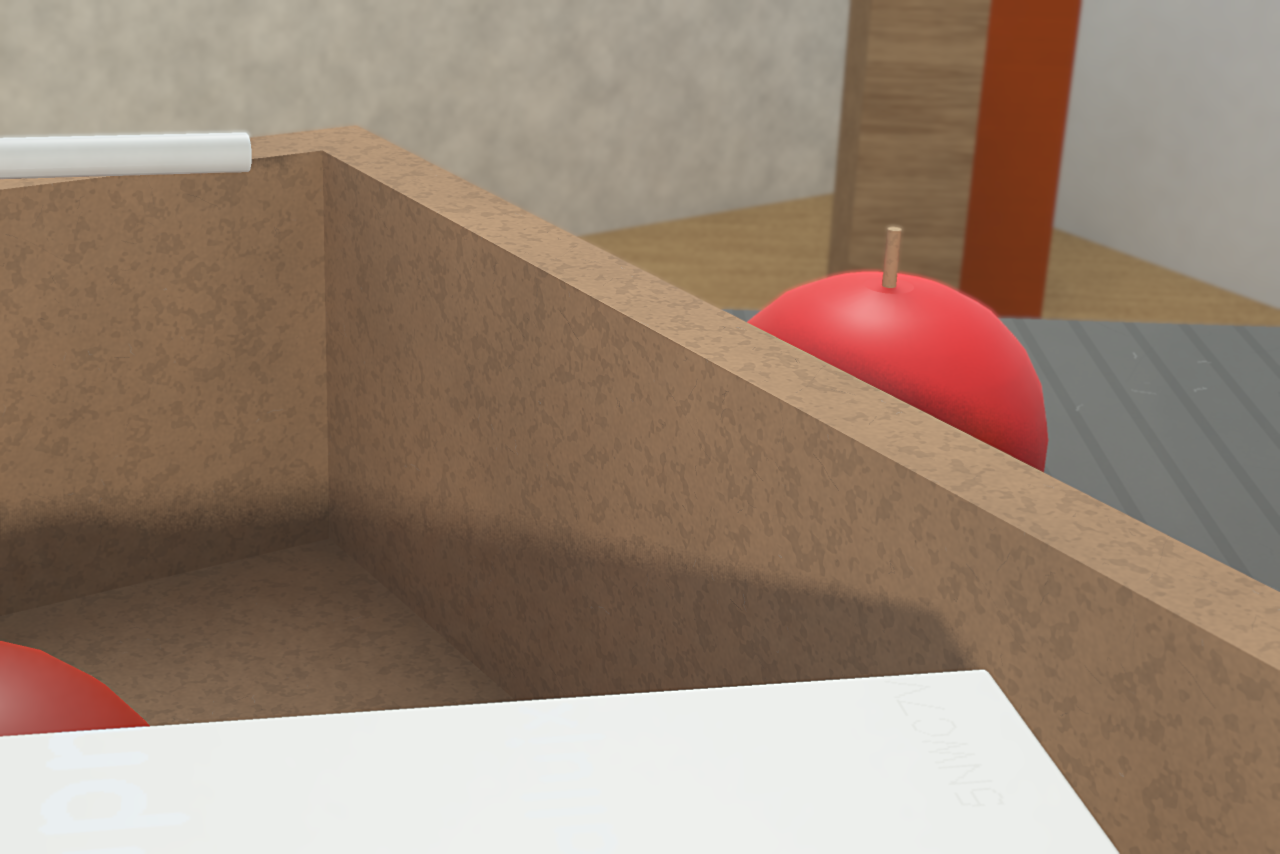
Relative to the camera, pixel 99,606 sits at a depth of 33 cm.
The estimated distance from pixel 185,423 to pixel 490,184 is 317 cm.
Going straight from pixel 790,702 to pixel 182,628 covers 17 cm.
Pixel 185,423 is at a depth of 34 cm.
Pixel 490,184 appears at a camera distance of 347 cm.
